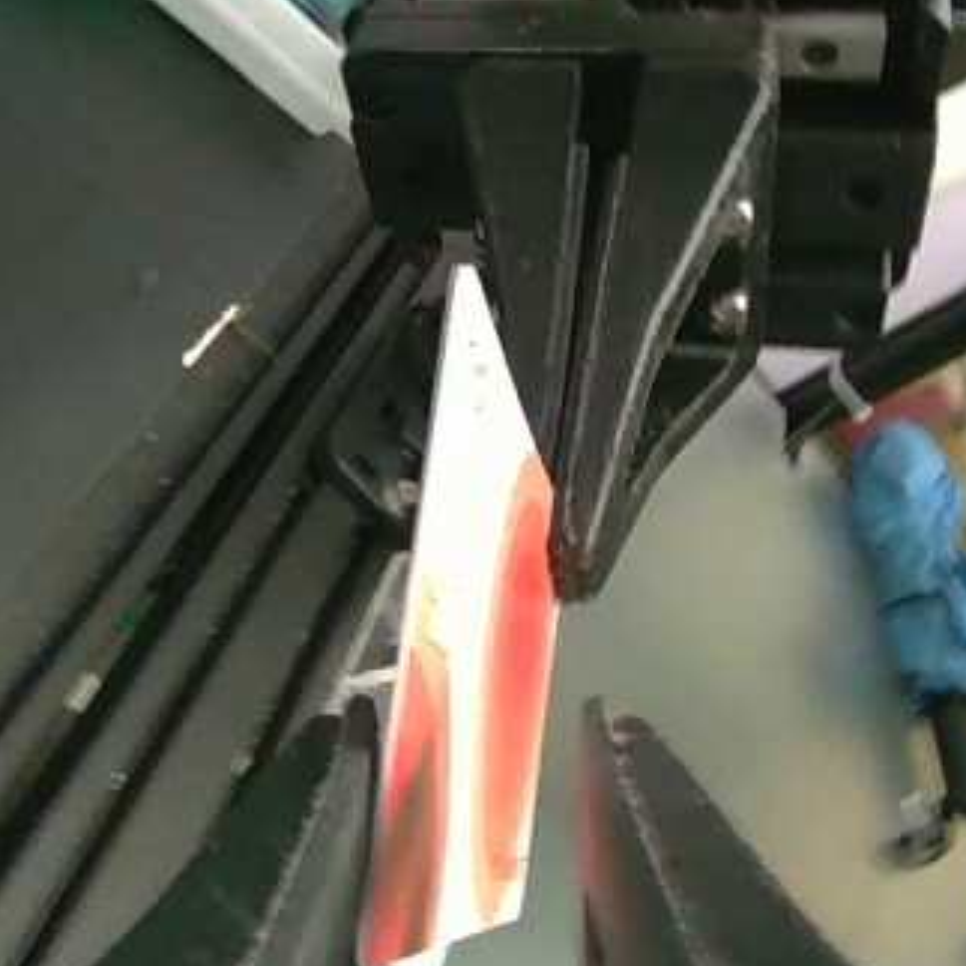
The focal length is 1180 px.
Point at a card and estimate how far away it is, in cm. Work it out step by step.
Pixel: (480, 614)
Edge pixels: (439, 946), (510, 376)
Apparent size = sqrt((510 - 439)**2 + (946 - 376)**2) = 574 px
Real size ~ 5.3 cm
Distance from the camera = focal length * real size / apparent size = 1180 * 5.3 / 574 = 10.9 cm
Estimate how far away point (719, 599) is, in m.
0.600
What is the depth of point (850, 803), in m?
0.600
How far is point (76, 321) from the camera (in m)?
0.372
